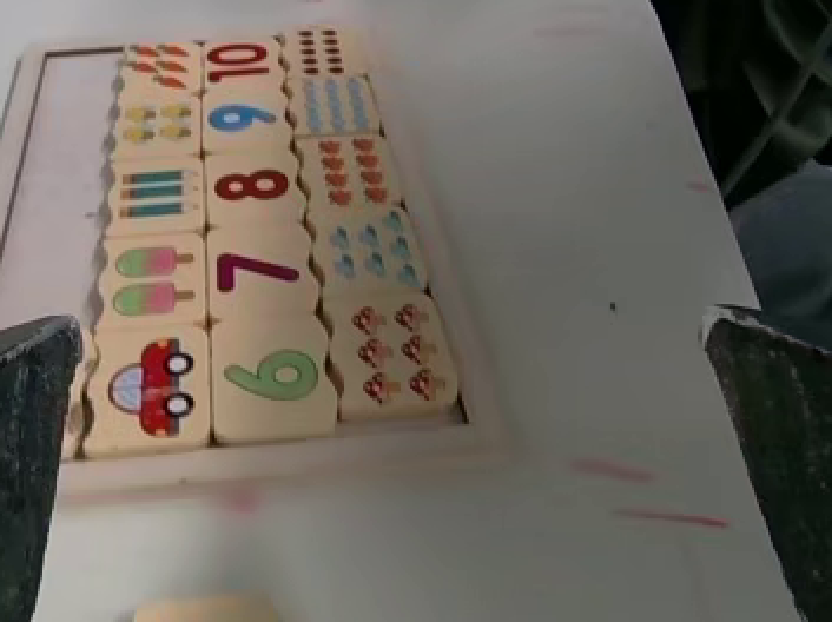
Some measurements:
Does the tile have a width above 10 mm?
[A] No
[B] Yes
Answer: [B]
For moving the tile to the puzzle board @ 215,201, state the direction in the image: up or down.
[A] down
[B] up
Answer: [B]
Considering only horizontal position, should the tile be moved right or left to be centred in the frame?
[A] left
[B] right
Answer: [B]
